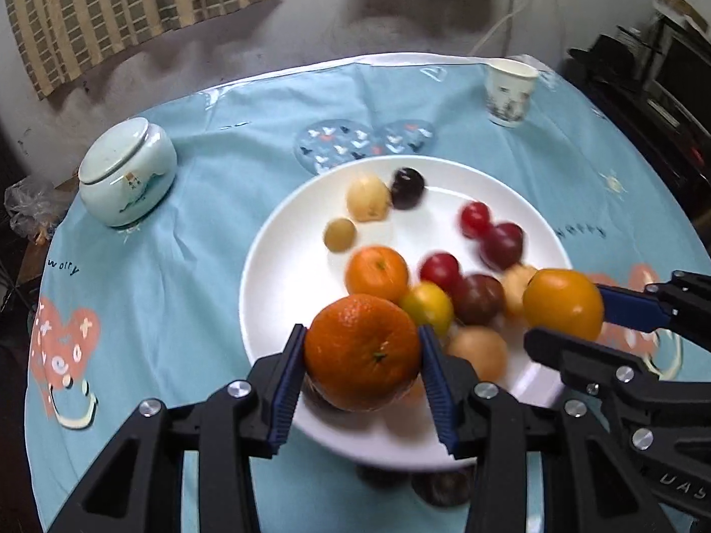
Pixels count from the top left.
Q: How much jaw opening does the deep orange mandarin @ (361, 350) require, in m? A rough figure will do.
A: 0.04
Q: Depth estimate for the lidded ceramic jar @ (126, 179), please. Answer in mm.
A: 250
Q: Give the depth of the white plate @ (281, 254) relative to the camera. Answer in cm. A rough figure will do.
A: 24
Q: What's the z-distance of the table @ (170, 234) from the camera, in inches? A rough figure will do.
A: 11
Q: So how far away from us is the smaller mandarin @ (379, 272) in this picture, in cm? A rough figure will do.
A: 20
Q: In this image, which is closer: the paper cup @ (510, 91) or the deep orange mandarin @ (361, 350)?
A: deep orange mandarin
